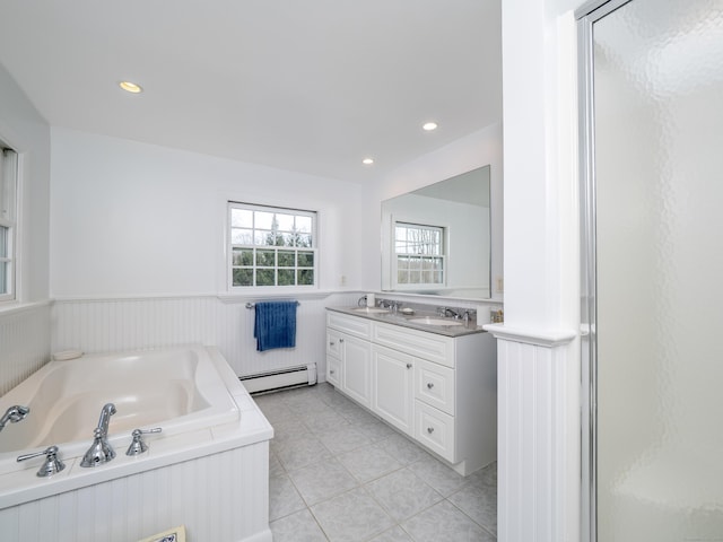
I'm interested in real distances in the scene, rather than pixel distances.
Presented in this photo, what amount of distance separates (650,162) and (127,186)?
325 centimetres

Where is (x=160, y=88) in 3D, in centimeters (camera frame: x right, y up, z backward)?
(-119, 108, -184)

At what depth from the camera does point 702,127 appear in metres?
0.71

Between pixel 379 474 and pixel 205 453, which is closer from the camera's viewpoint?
pixel 205 453

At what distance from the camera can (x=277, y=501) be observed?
1.64 m

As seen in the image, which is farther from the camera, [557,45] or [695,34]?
[557,45]

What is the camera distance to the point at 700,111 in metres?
0.72

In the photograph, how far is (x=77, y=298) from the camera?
2.39 metres

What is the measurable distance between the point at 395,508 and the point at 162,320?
2.34m

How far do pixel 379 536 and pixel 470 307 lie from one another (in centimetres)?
160

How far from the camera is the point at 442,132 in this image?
94.3 inches

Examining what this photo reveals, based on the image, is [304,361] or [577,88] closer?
[577,88]

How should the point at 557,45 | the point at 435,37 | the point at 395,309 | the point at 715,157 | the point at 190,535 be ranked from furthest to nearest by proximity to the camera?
1. the point at 395,309
2. the point at 435,37
3. the point at 190,535
4. the point at 557,45
5. the point at 715,157

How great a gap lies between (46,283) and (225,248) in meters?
1.26

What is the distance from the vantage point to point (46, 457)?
107cm

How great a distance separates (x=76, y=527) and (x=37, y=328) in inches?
65.5

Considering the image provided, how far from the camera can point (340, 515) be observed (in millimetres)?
1555

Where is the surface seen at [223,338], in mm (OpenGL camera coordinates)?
(-1320, -641, -2951)

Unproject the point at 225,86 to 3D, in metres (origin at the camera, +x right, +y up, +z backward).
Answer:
(-0.80, 1.08, -1.81)

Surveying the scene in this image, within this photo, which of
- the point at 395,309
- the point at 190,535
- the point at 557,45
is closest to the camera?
the point at 557,45

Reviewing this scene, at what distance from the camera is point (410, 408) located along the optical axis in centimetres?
214

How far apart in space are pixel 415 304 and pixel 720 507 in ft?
7.58

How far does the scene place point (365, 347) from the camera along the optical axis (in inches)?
104
